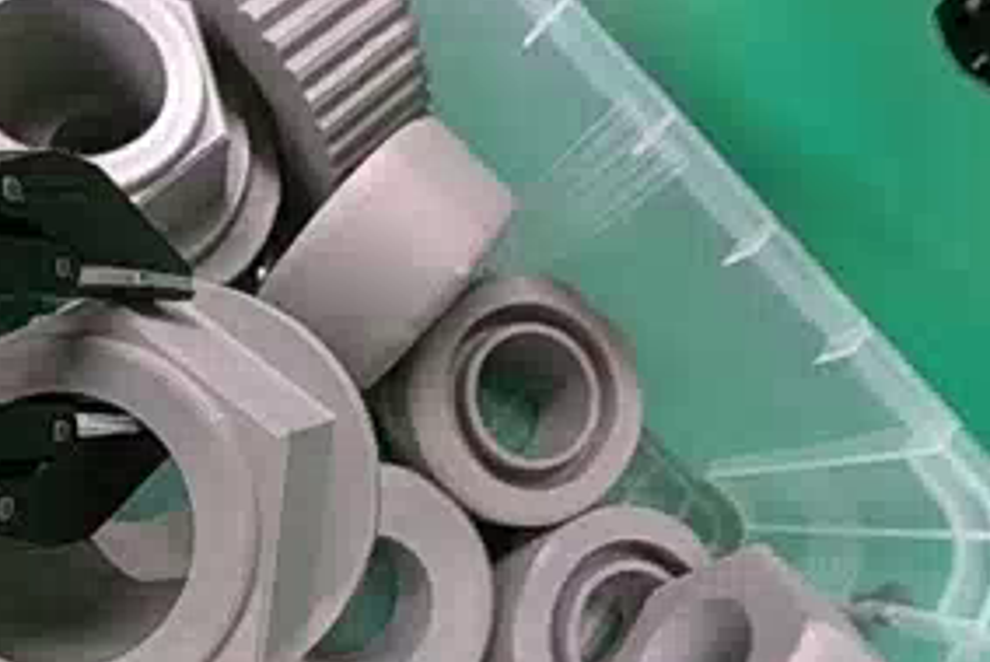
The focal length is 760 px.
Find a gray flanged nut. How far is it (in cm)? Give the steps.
Pixel: (522, 348)
Endpoints: (448, 490), (599, 320)
Apparent span = √((599 − 448)² + (490 − 320)²) = 227 px
Real span ≈ 9.3 cm
Distance = focal length × real span ÷ apparent span = 760 × 9.3 ÷ 227 = 31.1 cm
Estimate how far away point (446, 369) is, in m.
0.282
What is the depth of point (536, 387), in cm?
33.6
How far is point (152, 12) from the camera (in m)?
0.217
